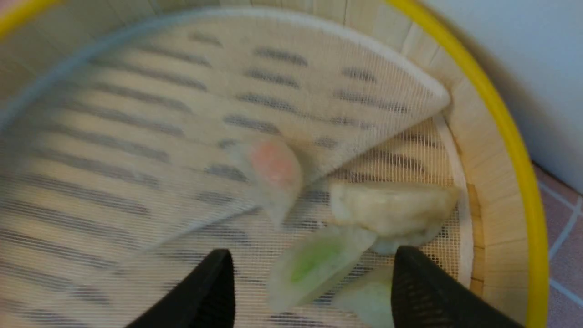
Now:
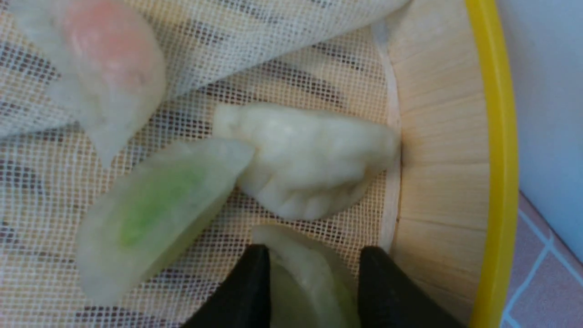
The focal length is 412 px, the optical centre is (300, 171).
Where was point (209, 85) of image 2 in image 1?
[326, 179]
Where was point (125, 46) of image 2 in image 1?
[280, 166]
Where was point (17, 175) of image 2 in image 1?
[232, 241]
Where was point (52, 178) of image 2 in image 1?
[248, 241]
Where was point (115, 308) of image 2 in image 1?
[285, 316]
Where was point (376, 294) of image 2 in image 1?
on the gripper
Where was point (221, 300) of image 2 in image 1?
on the gripper
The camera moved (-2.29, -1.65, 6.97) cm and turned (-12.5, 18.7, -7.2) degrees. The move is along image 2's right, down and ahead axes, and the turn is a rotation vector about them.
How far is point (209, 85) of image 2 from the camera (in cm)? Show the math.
Same point in image 1: (326, 179)
Lens distortion: small
Corrected for the turn = (326, 179) rotated by (12.5, -18.7, 7.2) degrees = (193, 81)
Shift in x = 193 - 209 = -16 px
Pixels from centre = 193 - 300 = -107 px
Depth = (focal length * move right - pixels from centre * move ahead) / shift = (412 * (-2.29) - (-107) * 6.97) / (-16) = (-943.48 - (-745.79)) / (-16) = -197.69 / (-16) = 12.4 cm
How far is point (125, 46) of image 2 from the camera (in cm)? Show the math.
Same point in image 1: (280, 166)
Lens distortion: small
Corrected for the turn = (280, 166) rotated by (12.5, -18.7, 7.2) degrees = (142, 58)
Shift in x = 142 - 125 = 17 px
Pixels from centre = 142 - 300 = -158 px
Depth = (focal length * move right - pixels from centre * move ahead) / shift = (412 * (-2.29) - (-158) * 6.97) / 17 = (-943.48 - (-1101.26)) / 17 = 157.78 / 17 = 9.3 cm
